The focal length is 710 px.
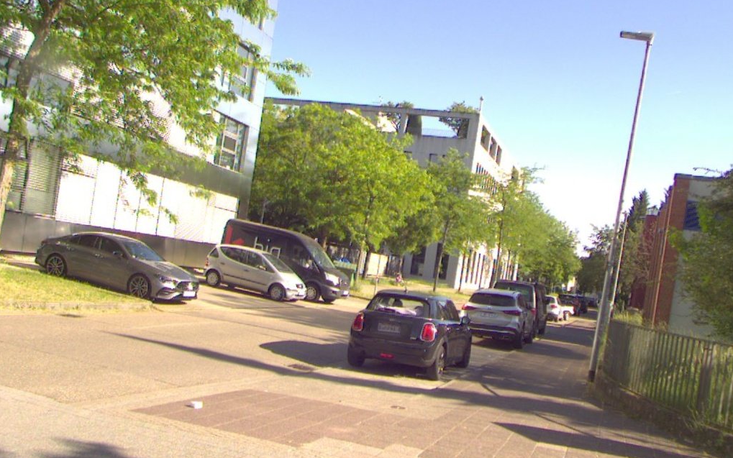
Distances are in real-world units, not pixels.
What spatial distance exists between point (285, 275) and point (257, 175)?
22315 mm

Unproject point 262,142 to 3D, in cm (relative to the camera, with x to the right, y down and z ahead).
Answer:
(-633, -503, 4319)

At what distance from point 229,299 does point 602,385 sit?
13.1 metres

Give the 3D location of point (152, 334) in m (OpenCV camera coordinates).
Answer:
(-3.82, 1.82, 12.52)

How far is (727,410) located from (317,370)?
6.14m

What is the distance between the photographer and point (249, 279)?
82.3ft

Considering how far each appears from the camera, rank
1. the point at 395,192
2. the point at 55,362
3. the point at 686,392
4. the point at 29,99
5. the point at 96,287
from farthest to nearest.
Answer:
the point at 395,192, the point at 96,287, the point at 29,99, the point at 686,392, the point at 55,362

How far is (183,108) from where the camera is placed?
53.2ft

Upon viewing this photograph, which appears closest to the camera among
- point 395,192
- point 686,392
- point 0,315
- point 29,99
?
point 686,392

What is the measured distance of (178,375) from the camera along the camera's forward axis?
9.15 meters

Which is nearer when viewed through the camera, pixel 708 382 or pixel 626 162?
pixel 708 382

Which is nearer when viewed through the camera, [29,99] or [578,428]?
[578,428]

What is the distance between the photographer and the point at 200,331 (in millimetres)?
13902

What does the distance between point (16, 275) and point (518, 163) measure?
199 ft

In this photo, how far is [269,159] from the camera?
48218 millimetres

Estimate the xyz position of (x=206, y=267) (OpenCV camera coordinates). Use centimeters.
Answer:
(-583, 135, 2575)

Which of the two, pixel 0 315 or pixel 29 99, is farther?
pixel 29 99

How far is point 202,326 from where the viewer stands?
14.9 meters

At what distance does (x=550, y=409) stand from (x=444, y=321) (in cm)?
280

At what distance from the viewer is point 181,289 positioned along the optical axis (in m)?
18.1

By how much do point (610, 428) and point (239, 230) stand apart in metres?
20.8

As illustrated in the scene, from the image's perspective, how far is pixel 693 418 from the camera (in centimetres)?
951

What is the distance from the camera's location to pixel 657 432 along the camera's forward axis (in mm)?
9523
